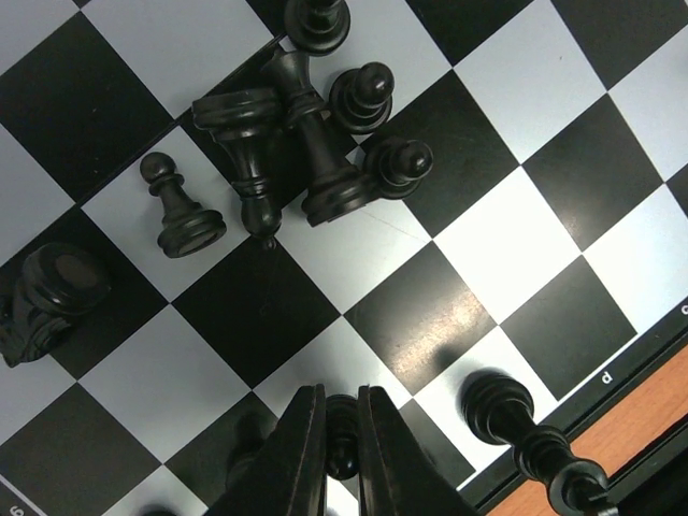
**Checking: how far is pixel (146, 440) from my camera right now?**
11.1 cm

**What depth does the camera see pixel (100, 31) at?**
9.7 cm

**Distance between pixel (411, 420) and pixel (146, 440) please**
7.2 cm

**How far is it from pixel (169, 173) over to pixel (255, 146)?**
2.2 cm

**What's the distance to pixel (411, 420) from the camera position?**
11.8 cm

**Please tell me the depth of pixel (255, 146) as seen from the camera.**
9.4 cm

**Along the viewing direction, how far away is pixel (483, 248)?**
11.5 cm

